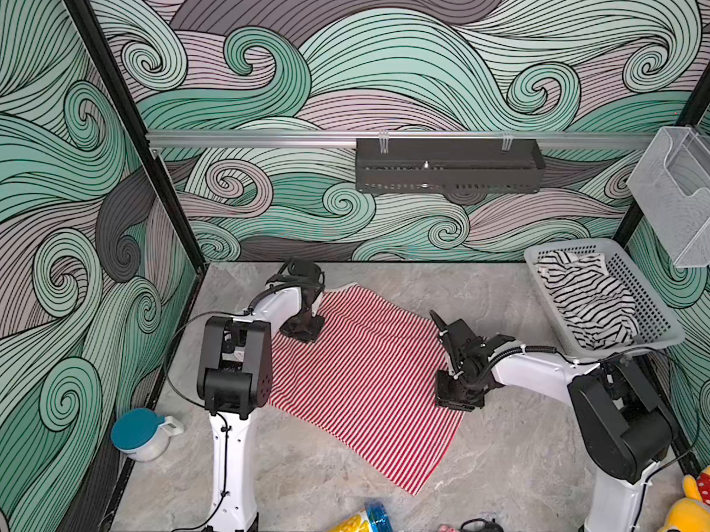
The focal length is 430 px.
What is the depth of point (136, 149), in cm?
96.8
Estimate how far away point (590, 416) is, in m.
0.508
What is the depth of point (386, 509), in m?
0.819
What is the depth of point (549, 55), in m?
0.852
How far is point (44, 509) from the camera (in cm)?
71.0
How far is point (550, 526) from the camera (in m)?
0.797
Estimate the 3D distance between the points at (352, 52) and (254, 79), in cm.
21.3
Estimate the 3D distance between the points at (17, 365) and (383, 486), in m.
0.651
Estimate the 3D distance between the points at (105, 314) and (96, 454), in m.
0.273
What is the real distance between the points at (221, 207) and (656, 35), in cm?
104.5
